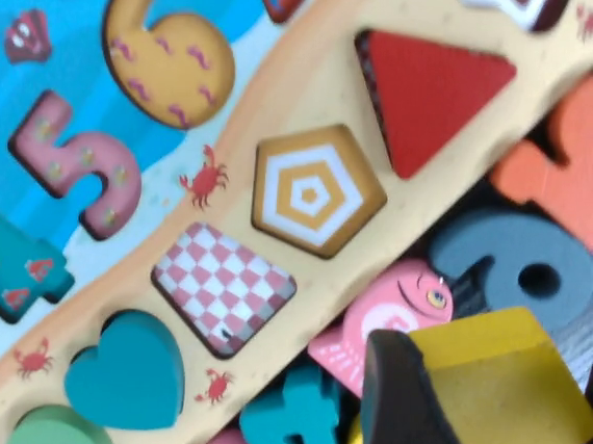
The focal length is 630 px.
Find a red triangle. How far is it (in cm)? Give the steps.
Pixel: (426, 89)
Opposite edges: (369, 31), (462, 126)
Span in the image = √((462 − 369)² + (126 − 31)²) = 133 px
Physical span ≈ 3.1 cm
Depth = focal length × physical span / span in the image = 630 × 3.1 / 133 = 14.7 cm
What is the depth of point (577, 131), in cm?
15.0
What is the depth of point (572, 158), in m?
0.151
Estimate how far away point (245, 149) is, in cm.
16.6
